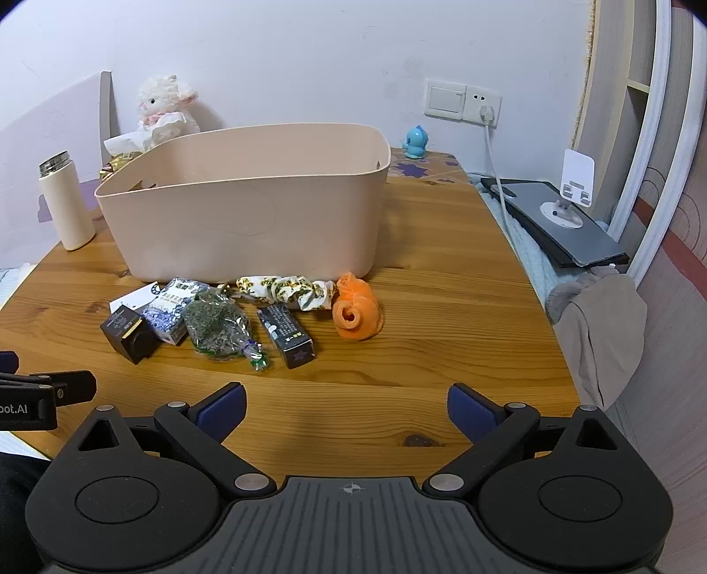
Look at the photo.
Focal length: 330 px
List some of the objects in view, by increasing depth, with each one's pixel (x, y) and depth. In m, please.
1. small black box: [128, 332], 0.223 m
2. small black box: [295, 346], 0.234 m
3. beige plastic bin: [224, 205], 0.237 m
4. clear bag of herbs: [218, 328], 0.246 m
5. blue and white packet: [164, 314], 0.253 m
6. orange scrunchie: [357, 315], 0.253 m
7. gray cloth: [599, 330], 0.415 m
8. white plush toy: [162, 101], 0.501 m
9. blue toy figurine: [417, 138], 0.596 m

